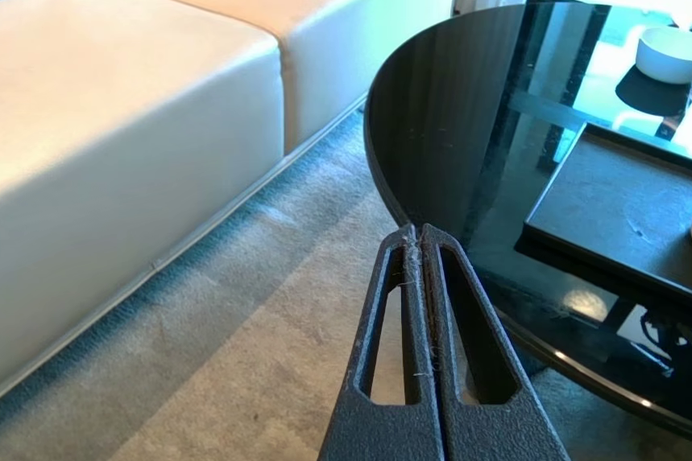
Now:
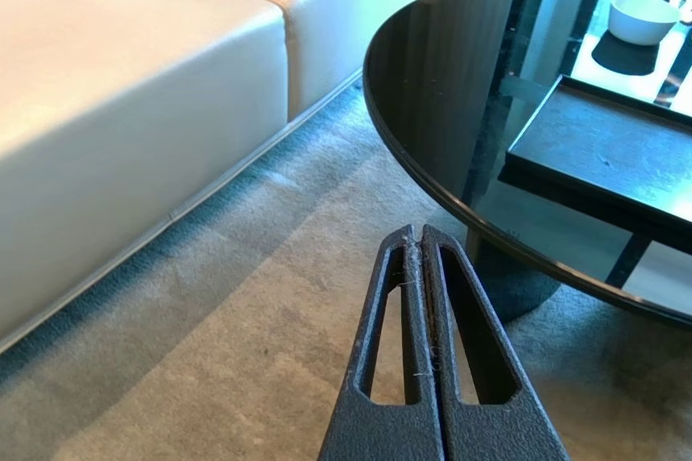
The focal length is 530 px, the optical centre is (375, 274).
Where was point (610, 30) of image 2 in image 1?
[637, 67]
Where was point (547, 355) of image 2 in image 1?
[564, 421]
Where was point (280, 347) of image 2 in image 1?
[272, 411]
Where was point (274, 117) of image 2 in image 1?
[269, 152]
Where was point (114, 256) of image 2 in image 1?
[89, 315]
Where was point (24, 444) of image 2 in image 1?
out of view
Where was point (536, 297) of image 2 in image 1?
hidden
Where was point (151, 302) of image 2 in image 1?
[133, 358]
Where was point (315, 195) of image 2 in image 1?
[313, 234]
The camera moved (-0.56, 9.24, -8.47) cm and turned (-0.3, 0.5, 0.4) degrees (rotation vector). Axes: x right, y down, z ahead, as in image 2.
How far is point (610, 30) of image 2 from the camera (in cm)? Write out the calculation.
In image 1: (637, 67)
Lens distortion: small
Corrected for the turn = (637, 67) rotated by (0.3, -0.5, -0.4) degrees = (630, 63)
Disparity in y = 63 - 30 = 33 px
Pixels from centre = 63 - 274 = -211 px
Depth = (focal length * move down - pixels from centre * move ahead) / disparity = (530 * 9.24 - (-211) * (-8.47)) / 33 = (4897.2 - 1787.17) / 33 = 3110.03 / 33 = 94.2 cm
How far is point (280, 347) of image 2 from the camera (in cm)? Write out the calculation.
In image 1: (272, 411)
Lens distortion: small
Corrected for the turn = (272, 411) rotated by (0.3, -0.5, -0.4) degrees = (268, 409)
Disparity in y = 409 - 347 = 62 px
Pixels from centre = 409 - 274 = 135 px
Depth = (focal length * move down - pixels from centre * move ahead) / disparity = (530 * 9.24 - 135 * (-8.47)) / 62 = (4897.2 - (-1143.45)) / 62 = 6040.65 / 62 = 97.4 cm
